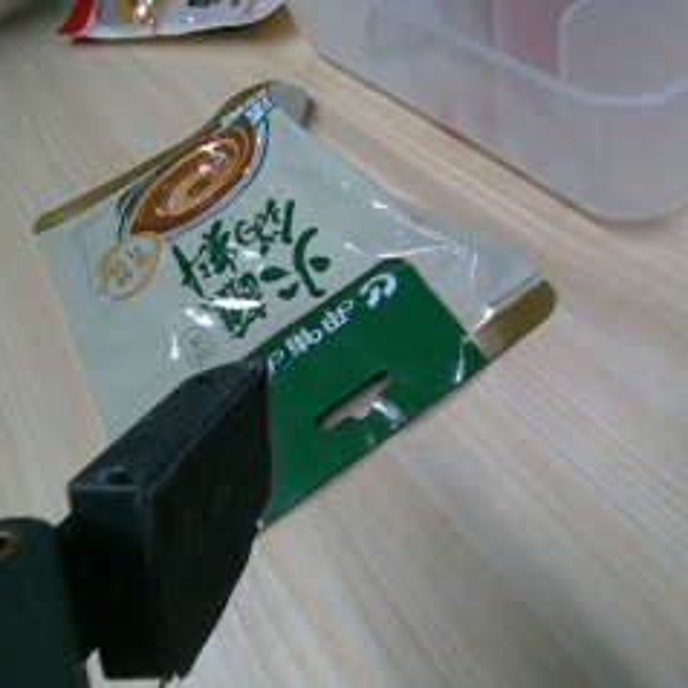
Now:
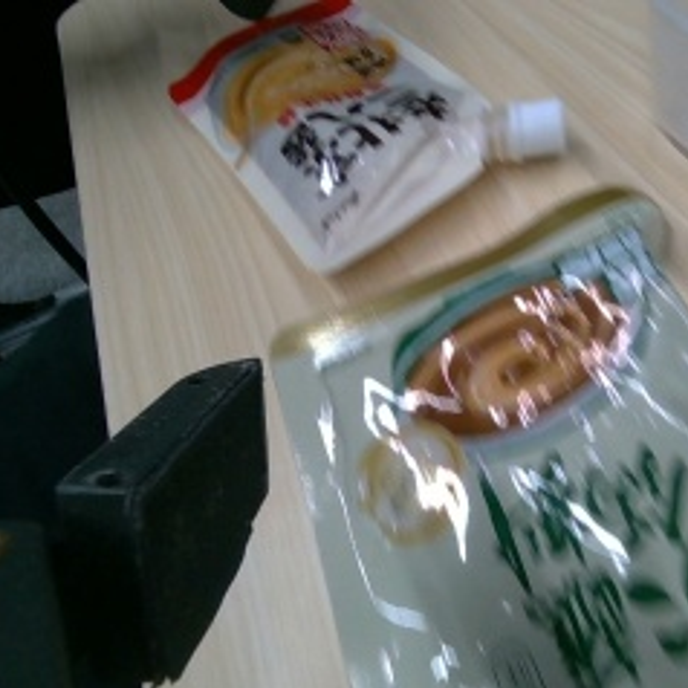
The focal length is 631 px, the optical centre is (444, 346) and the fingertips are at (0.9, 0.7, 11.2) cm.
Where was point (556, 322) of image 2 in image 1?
[219, 151]
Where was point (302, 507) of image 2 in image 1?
[58, 309]
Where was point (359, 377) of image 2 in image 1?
[97, 225]
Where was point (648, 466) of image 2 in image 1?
[273, 209]
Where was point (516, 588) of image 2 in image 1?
[195, 298]
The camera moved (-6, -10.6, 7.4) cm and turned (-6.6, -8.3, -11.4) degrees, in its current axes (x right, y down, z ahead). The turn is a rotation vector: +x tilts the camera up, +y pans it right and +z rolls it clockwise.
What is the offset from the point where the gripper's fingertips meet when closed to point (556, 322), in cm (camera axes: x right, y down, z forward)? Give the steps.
Same point in image 1: (219, 151)
Lens distortion: small
With the camera's turn undone = (219, 151) rotated by (6.6, 8.3, 11.4) degrees = (359, 44)
Shift in y = 44 - 322 = -278 px
Pixels from centre = 44 - 346 = -302 px
Depth = (focal length * move down - pixels from centre * move ahead) / shift = (631 * (-10.6) - (-302) * 7.4) / (-278) = (-6688.6 - (-2234.8)) / (-278) = -4453.8 / (-278) = 16.0 cm
Right of the camera = (x - centre x) * depth / focal length = (556 - 444) * 16.0 / 631 = 2.8 cm
Down from the camera = (y - centre y) * depth / focal length = (322 - 346) * 16.0 / 631 = -0.6 cm
From the fingertips = (right, down, depth) - fingertips = (2.8, -0.6, 16.0) - (0.9, 0.7, 11.2) = (1.9, -1.3, 4.8) cm
Between the fingers? no
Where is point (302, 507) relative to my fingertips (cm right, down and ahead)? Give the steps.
Same point in image 1: (58, 309)
Lens distortion: small
With the camera's turn undone = (58, 309) rotated by (6.6, 8.3, 11.4) degrees = (188, 178)
Shift in y = 178 - 507 = -329 px
Pixels from centre = 178 - 346 = -168 px
Depth = (focal length * move down - pixels from centre * move ahead) / shift = (631 * (-10.6) - (-168) * 7.4) / (-329) = (-6688.6 - (-1243.2)) / (-329) = -5445.4 / (-329) = 16.6 cm
Right of the camera = (x - centre x) * depth / focal length = (302 - 444) * 16.6 / 631 = -3.7 cm
Down from the camera = (y - centre y) * depth / focal length = (507 - 346) * 16.6 / 631 = 4.2 cm
From the fingertips = (right, down, depth) - fingertips = (-3.7, 4.2, 16.6) - (0.9, 0.7, 11.2) = (-4.6, 3.5, 5.4) cm
Between the fingers? no
